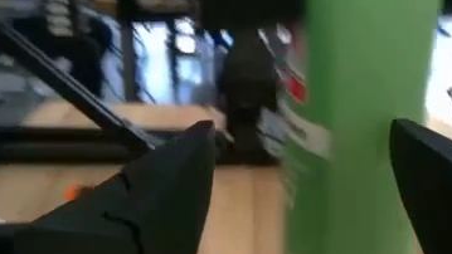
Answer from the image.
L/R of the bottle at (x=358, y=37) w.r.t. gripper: right
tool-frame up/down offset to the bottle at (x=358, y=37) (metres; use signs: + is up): 0.025
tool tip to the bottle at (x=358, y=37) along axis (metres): 0.011
